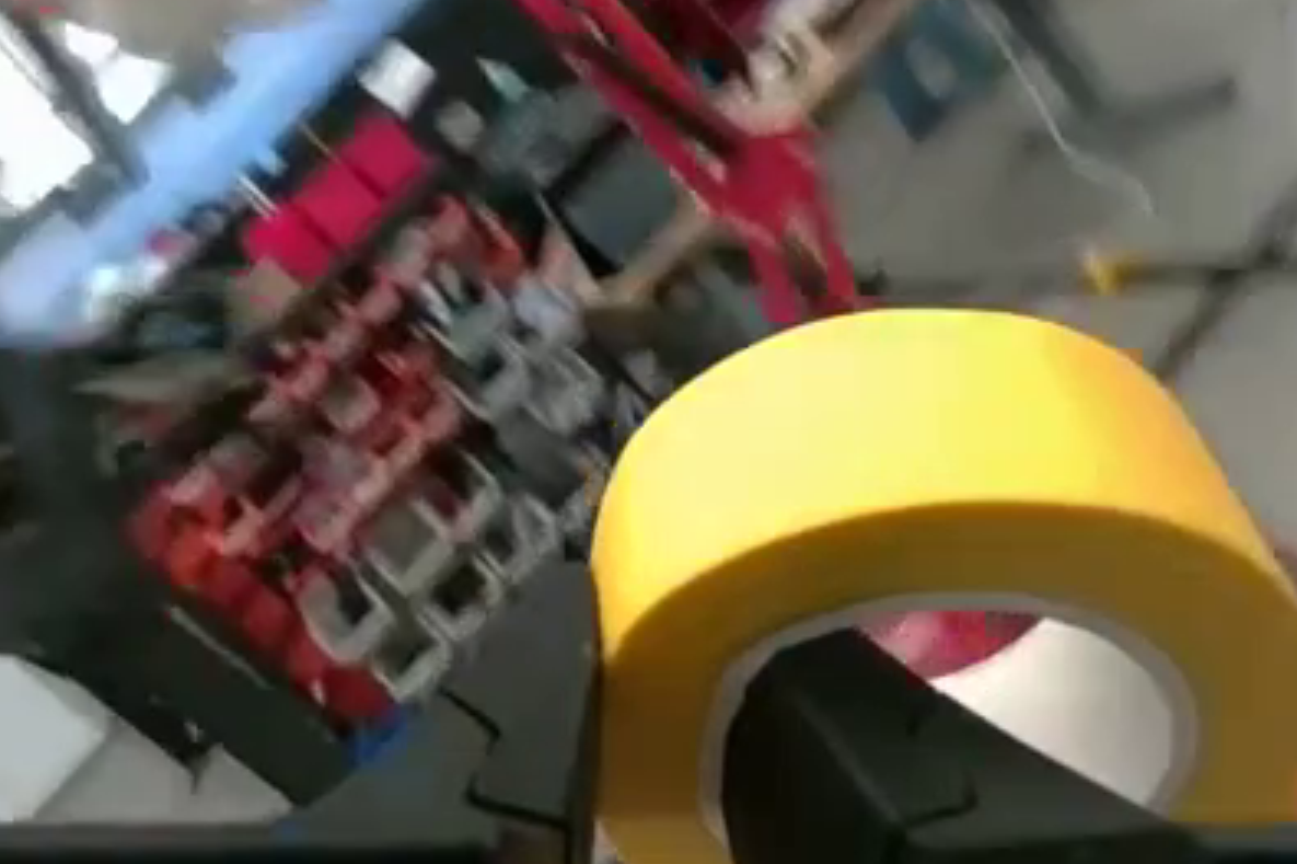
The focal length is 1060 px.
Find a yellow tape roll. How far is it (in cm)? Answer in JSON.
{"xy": [914, 461], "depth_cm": 7.7}
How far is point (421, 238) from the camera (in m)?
2.28
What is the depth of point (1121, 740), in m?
0.10
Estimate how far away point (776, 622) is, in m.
0.08
